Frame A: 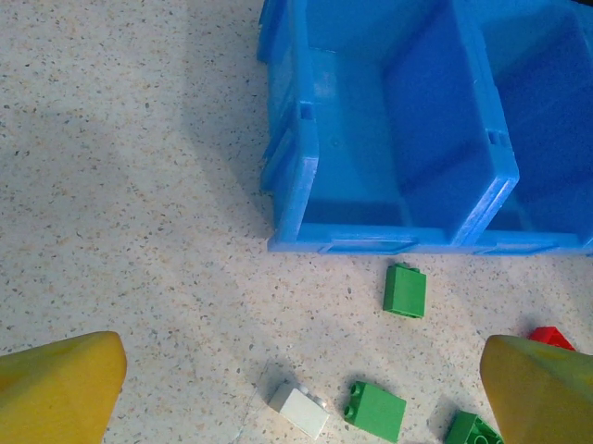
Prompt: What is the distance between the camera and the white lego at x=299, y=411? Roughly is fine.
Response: 9 inches or so.

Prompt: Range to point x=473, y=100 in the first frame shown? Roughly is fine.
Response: Approximately 11 inches.

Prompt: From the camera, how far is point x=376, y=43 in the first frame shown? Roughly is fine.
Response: Close to 14 inches.

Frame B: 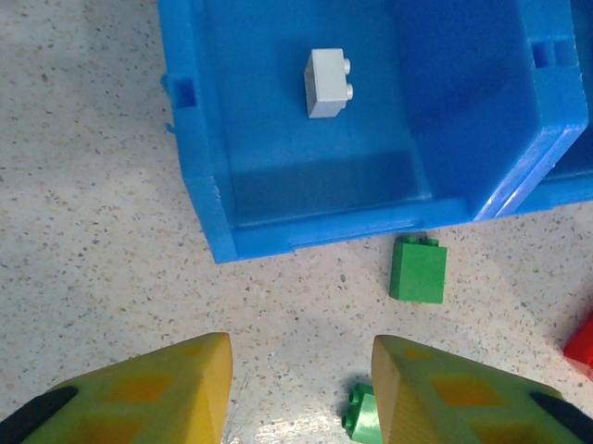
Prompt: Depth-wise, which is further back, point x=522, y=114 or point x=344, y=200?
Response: Probably point x=344, y=200.

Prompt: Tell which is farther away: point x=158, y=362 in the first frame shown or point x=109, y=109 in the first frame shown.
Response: Point x=109, y=109 in the first frame shown, I'd say.

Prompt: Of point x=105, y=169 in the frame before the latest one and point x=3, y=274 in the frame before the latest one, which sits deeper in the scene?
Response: Point x=105, y=169 in the frame before the latest one, by depth.

